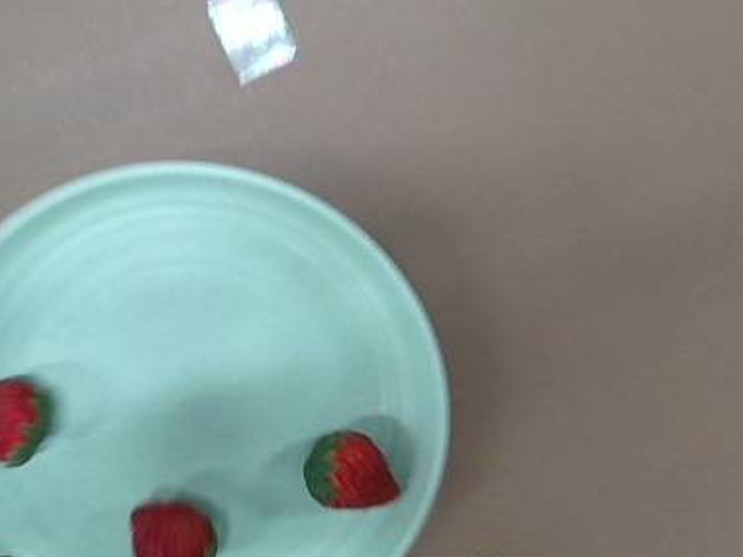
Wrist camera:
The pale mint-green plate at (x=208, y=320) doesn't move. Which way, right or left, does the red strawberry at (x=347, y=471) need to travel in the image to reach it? Left
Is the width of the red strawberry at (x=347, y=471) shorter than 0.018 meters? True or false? False
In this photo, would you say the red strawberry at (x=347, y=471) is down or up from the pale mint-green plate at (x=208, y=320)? Down
